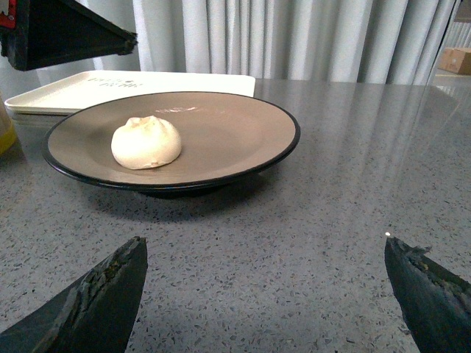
Distance from the end of the fingers to the plate @ <234, 135>, please. 21.8 cm
